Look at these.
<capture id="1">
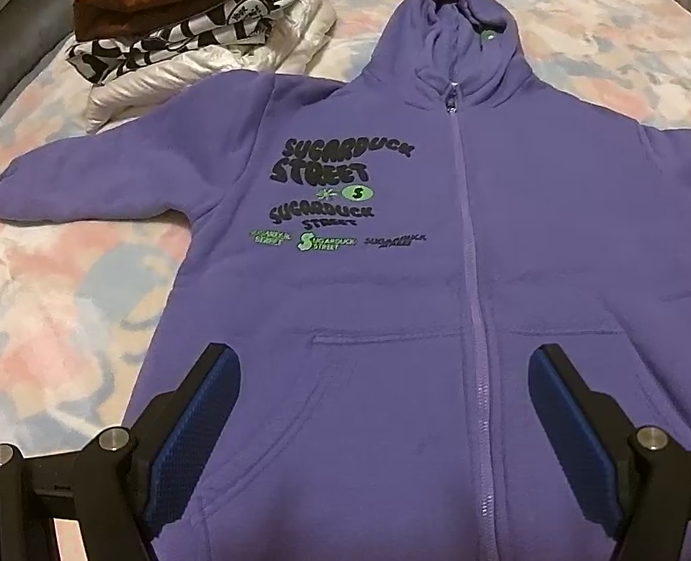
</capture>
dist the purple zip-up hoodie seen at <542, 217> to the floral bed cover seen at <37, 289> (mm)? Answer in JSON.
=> {"result_mm": 481}
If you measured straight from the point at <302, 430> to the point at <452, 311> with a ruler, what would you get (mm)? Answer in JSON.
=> {"result_mm": 141}
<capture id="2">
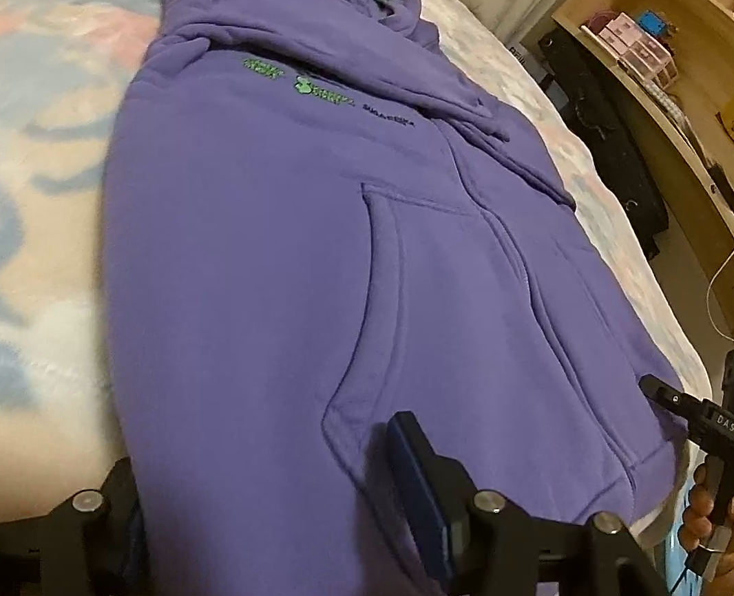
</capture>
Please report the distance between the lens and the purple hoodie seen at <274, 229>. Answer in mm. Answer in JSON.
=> {"result_mm": 155}
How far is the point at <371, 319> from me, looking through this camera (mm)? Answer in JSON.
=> {"result_mm": 156}
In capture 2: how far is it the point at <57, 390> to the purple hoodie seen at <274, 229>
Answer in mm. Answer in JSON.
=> {"result_mm": 95}
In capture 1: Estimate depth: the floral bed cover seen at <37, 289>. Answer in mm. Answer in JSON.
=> {"result_mm": 350}
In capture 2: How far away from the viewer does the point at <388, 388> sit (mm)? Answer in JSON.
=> {"result_mm": 144}
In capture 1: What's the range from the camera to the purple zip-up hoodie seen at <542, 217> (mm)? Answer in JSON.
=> {"result_mm": 377}
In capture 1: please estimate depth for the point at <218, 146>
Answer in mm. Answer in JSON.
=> {"result_mm": 449}
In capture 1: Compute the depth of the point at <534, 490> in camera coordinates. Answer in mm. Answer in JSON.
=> {"result_mm": 242}
